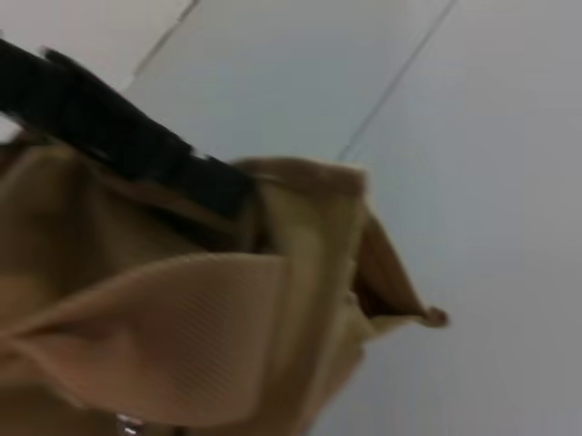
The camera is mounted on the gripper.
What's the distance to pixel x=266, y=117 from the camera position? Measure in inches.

29.3 inches

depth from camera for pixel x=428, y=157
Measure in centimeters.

64.8 centimeters

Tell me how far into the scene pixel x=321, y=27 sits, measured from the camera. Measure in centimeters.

77.5 centimeters

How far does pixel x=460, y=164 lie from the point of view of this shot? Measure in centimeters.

63.2 centimeters

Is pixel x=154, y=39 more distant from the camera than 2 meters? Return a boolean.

false

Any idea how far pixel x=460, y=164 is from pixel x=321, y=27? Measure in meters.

0.294 meters

